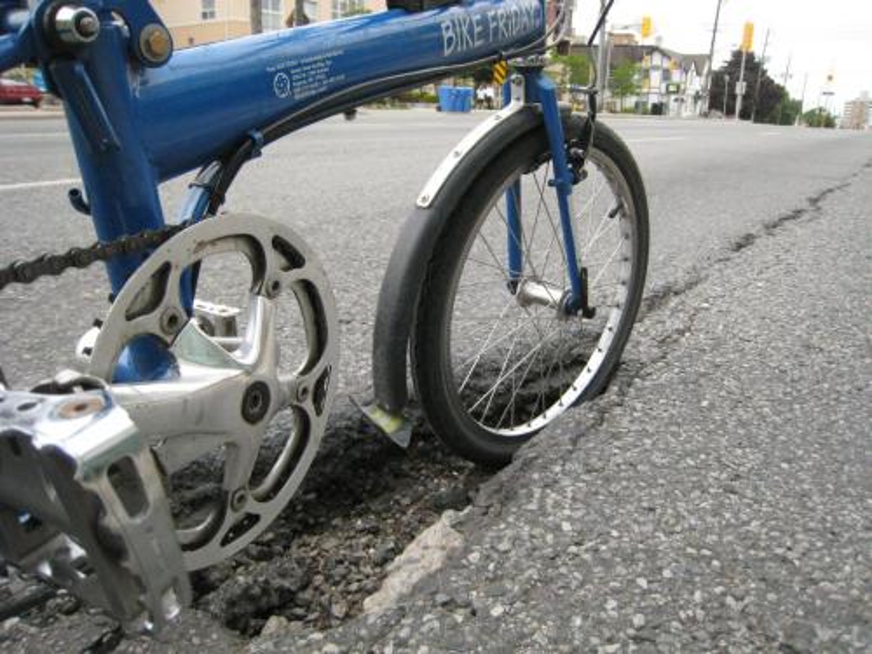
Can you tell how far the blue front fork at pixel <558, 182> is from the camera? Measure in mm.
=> 1449 mm, roughly.
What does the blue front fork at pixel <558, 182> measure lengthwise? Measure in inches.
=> close to 11.5 in
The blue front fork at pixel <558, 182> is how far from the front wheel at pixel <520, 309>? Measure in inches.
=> Straight line: 6.7 in.
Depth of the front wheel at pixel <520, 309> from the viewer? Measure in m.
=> I'd estimate 1.499 m.
